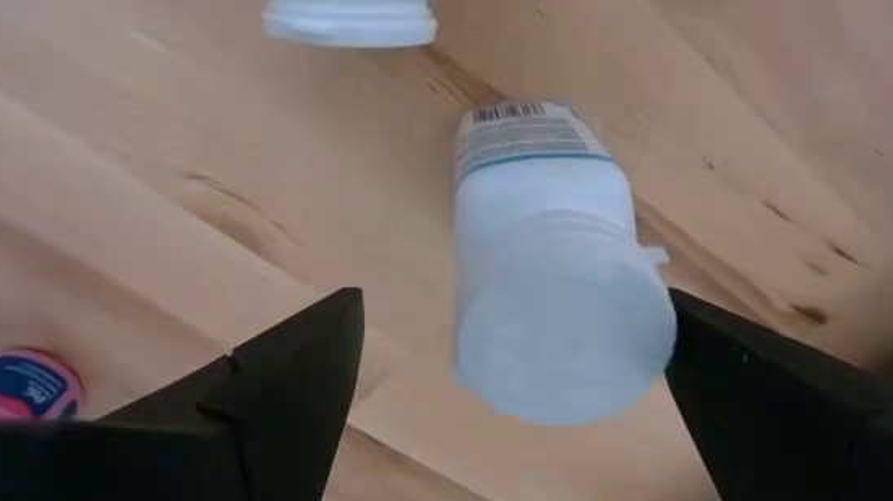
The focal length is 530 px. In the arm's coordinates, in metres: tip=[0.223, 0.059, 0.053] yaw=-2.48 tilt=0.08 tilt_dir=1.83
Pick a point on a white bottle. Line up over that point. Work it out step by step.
White bottle: pixel (558, 273)
Going straight down, the gripper lands at: (514, 308)
Error right in the image ≈ 0.005 m
Error up in the image ≈ 0.019 m
Image right, in the arm's axes = (cos(yaw), sin(yaw)) = (cos(-2.48), sin(-2.48)) = (-0.789, -0.614)
Image up, in the arm's axes = (-sin(yaw), cos(yaw)) = (0.614, -0.789)
Move = error right × image right + error up × image up = 0.005 × (-0.789, -0.614) + 0.019 × (0.614, -0.789) = (0.008, -0.018) m
New position = tip + move = (0.223, 0.059) + (0.008, -0.018) = (0.231, 0.041) m
Distance to move = √(0.008² + (-0.018)²) = 0.01970 m
Lined up before moving (within 0.02 m)? 0.01970 < 0.02, so yes
